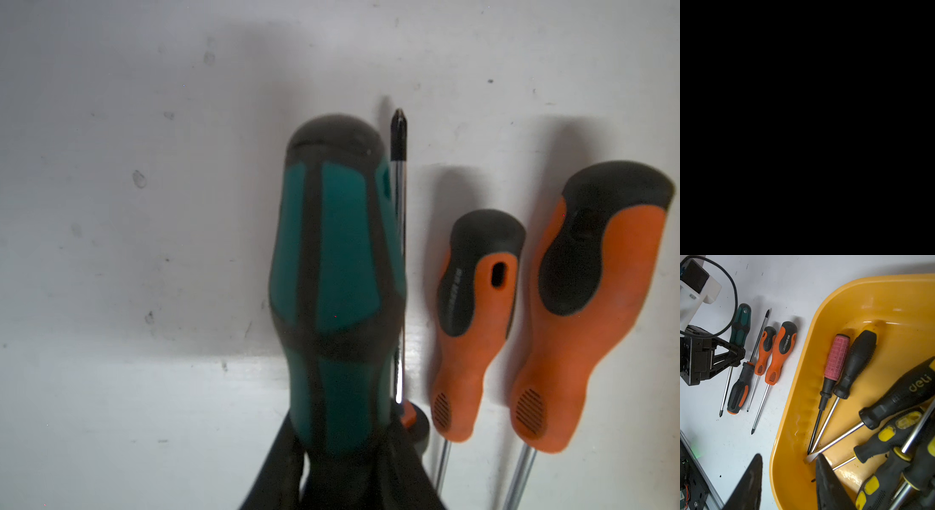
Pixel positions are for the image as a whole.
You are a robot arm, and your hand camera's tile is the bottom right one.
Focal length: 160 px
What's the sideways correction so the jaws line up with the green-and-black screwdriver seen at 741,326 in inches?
Left by 3.1 in.

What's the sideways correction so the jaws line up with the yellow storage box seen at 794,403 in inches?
Right by 0.3 in.

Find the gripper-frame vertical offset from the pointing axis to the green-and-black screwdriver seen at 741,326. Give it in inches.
Up by 1.4 in.

